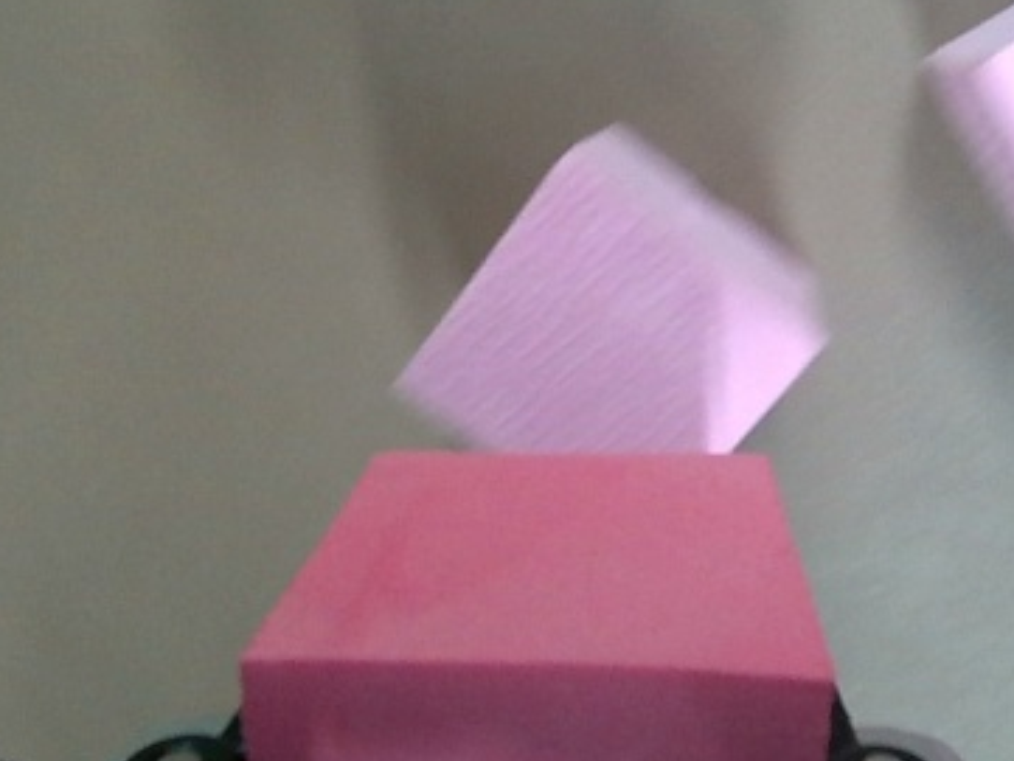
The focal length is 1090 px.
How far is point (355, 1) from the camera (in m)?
0.260
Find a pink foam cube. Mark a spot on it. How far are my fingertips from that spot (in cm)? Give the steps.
Where the fingertips would meet: pixel (561, 701), depth ≈ 16.4 cm
Pink foam cube: pixel (610, 335), depth ≈ 20.7 cm
Ahead = object depth − fingertip depth = 20.7 − 16.4 = 4.3 cm
Right of the fingertips ≈ 0.7 cm
Down from the fingertips ≈ -5.4 cm
Total distance = √(ahead² + right² + down²) = √(4.3² + 0.7² + (-5.4)²) = 6.9 cm
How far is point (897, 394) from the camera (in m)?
0.267
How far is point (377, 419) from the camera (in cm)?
28.5
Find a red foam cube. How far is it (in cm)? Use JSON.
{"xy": [535, 686], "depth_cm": 10.9}
